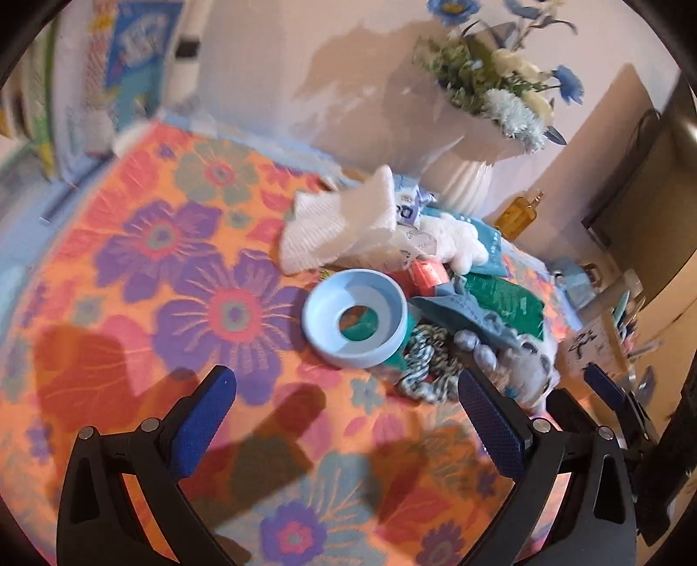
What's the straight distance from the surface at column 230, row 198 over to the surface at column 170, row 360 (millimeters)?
162 millimeters
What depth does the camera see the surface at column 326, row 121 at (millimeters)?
342 millimeters
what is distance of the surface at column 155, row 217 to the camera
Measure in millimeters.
181 millimeters
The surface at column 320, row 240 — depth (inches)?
7.8 inches
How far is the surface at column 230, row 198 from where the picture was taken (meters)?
0.229 meters
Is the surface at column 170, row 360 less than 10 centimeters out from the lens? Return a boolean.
False
